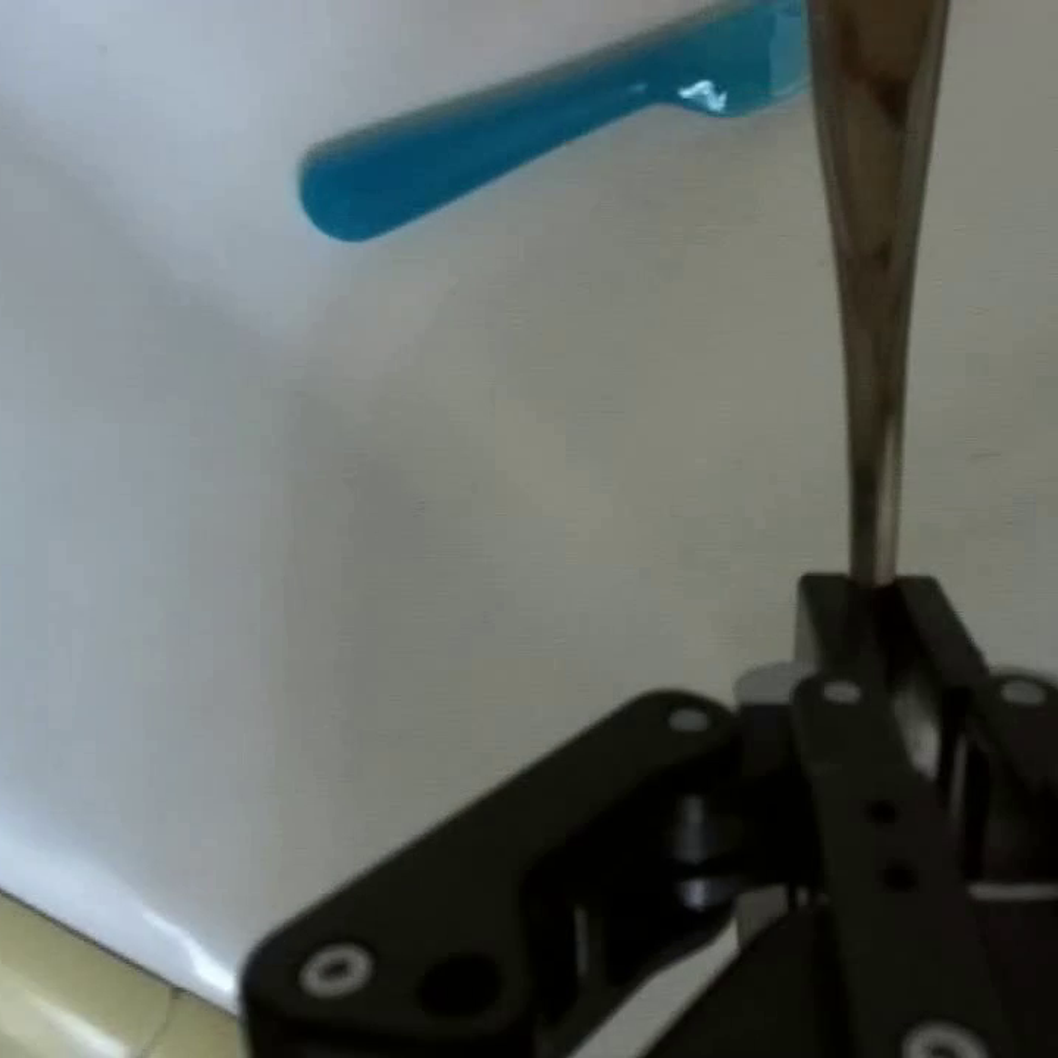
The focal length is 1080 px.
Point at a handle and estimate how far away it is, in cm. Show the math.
Location: (401, 166)
Edges: (305, 207), (663, 75)
Size in pixels = √((663 - 305)² + (207 - 75)²) = 382 px
True size ≈ 9.3 cm
Depth = focal length × true size / size in pixels = 1080 × 9.3 / 382 = 26.3 cm
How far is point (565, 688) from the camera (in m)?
0.376
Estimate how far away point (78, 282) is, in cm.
27.1
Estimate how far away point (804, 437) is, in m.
0.310
